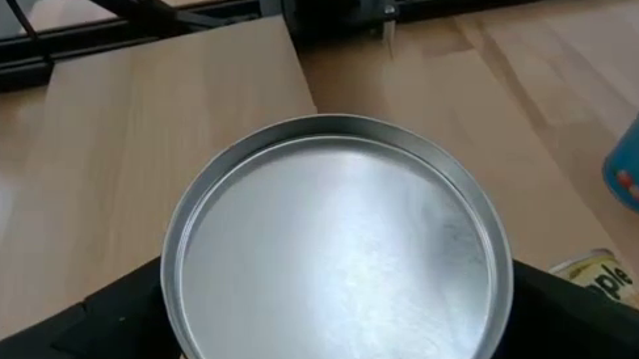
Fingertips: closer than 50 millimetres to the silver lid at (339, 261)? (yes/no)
yes
